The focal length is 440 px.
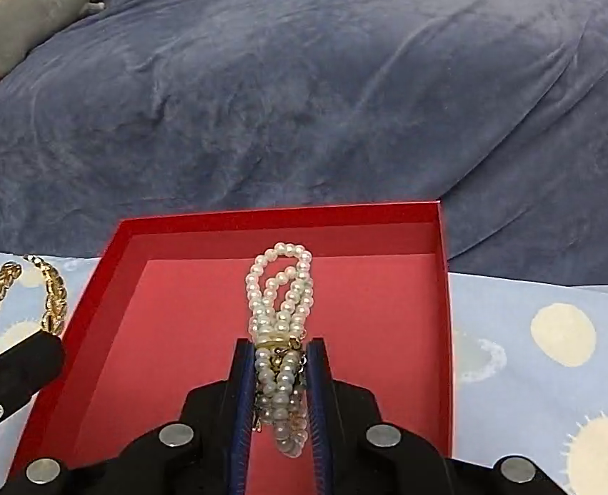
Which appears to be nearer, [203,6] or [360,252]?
[360,252]

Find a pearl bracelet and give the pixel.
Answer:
(280,315)

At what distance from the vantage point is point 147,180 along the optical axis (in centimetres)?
83.4

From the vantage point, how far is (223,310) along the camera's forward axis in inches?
12.19

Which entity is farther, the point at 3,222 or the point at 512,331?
the point at 3,222

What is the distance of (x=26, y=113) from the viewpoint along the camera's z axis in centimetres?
78.9

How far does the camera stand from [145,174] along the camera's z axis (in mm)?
825

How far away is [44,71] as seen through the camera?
0.789 m

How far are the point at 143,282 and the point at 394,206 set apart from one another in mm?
207

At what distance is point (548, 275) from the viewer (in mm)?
678

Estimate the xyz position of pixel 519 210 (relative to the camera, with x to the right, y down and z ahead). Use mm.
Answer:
(347, -57, 648)

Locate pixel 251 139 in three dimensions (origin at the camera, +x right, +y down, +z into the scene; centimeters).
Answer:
(-8.6, -17.8, 71.2)

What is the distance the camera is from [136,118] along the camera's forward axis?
2.443ft

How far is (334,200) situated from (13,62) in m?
0.865

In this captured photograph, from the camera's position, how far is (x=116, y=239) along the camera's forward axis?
0.319m

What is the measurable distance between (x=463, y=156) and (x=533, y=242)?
0.192 m

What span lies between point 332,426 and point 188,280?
0.884 ft

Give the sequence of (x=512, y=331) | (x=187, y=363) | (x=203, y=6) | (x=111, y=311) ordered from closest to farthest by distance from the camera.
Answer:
(x=512, y=331) < (x=187, y=363) < (x=111, y=311) < (x=203, y=6)
